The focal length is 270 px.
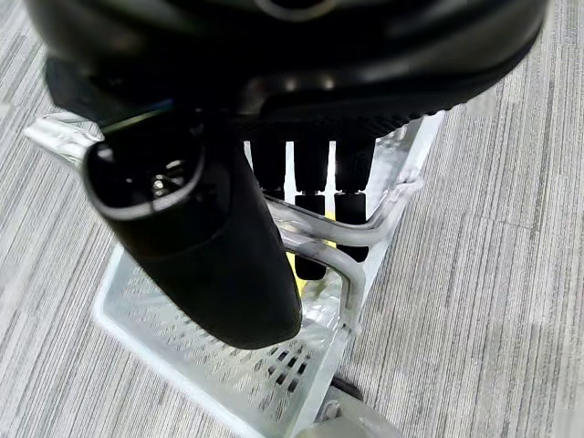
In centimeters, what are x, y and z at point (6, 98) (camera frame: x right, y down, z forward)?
(-83.8, -37.8, 79.7)

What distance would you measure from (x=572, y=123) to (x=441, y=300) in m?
0.53

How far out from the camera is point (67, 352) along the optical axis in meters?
0.62

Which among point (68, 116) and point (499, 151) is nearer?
point (68, 116)

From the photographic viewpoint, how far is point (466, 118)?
64.7 centimetres

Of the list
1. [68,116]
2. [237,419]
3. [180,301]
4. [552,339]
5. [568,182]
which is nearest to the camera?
[180,301]

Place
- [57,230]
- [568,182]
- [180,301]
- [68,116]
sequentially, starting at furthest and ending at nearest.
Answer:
1. [57,230]
2. [568,182]
3. [68,116]
4. [180,301]

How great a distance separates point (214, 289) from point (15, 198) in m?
0.98

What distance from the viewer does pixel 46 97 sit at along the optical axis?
78.2cm

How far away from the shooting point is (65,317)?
0.64 m

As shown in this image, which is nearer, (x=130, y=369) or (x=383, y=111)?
(x=383, y=111)

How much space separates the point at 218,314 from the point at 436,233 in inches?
23.68

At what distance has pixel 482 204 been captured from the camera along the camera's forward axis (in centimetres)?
58.5

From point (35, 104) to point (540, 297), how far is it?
4.367 feet

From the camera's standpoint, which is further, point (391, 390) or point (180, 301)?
point (391, 390)

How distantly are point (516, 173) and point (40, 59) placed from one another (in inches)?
51.95

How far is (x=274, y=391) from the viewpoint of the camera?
0.865 ft

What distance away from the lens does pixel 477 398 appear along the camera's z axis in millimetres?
501

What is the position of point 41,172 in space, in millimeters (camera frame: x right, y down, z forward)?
(-666, -143, 734)

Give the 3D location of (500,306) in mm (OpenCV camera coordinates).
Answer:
(405, 154, 531)

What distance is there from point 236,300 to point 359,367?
553mm

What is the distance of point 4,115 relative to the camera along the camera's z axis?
2.573 feet

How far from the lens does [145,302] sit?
31.5cm
